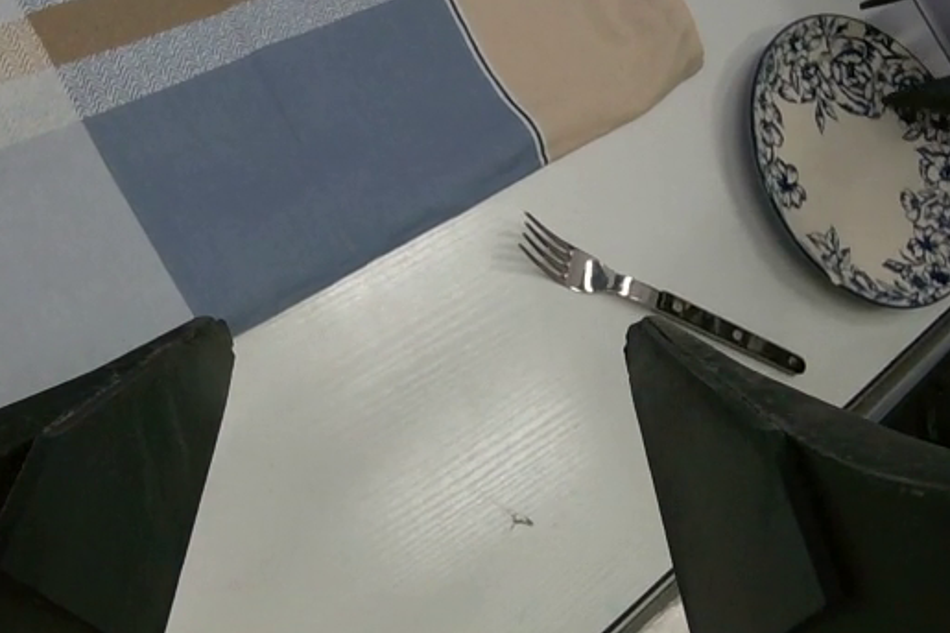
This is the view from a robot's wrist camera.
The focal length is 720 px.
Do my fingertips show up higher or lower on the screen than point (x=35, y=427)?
The fingertips are higher in the photo.
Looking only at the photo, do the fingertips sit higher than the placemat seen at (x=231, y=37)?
Nope.
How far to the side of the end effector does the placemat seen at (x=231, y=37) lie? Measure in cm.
Roughly 10.7 cm to the left.
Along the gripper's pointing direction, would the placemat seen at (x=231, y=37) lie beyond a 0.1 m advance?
Yep.
